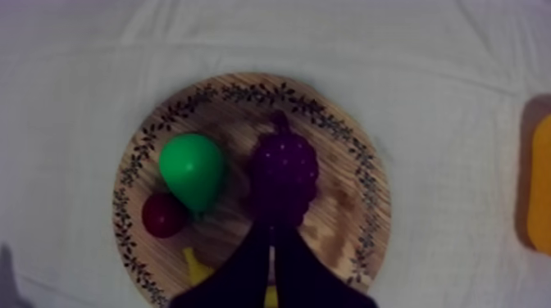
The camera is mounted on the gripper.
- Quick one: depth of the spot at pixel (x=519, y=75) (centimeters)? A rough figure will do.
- About 35cm.
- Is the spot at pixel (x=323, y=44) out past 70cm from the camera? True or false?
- False.
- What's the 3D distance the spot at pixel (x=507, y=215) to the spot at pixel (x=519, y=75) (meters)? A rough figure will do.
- About 0.19m.
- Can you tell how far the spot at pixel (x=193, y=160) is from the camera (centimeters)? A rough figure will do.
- About 28cm.
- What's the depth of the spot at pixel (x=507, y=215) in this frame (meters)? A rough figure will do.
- About 0.34m.
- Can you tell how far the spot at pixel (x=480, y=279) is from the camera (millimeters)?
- About 332mm.
